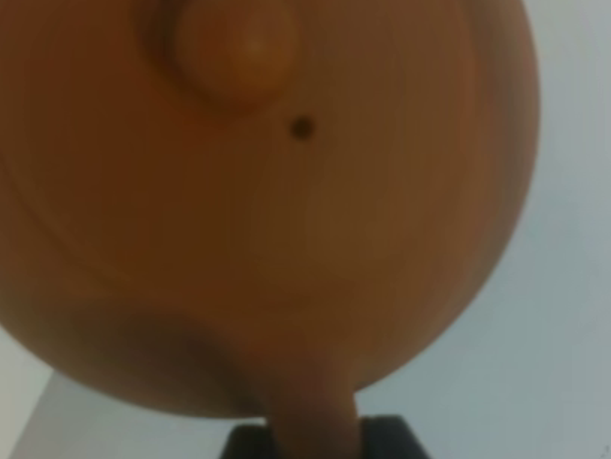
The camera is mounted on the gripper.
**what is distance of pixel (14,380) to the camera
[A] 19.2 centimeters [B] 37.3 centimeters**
B

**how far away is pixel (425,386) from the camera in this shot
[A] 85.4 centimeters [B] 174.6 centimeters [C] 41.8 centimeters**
C

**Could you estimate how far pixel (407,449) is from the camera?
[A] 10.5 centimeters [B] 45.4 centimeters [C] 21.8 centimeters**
A

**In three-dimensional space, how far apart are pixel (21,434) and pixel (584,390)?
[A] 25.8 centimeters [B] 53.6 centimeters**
A

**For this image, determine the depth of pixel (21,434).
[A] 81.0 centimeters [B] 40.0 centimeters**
B

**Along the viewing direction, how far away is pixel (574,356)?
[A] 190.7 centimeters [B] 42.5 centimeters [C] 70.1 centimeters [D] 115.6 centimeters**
B

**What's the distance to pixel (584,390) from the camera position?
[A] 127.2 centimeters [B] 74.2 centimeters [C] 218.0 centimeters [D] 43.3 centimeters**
D

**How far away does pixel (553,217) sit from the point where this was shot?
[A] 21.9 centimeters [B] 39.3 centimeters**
B

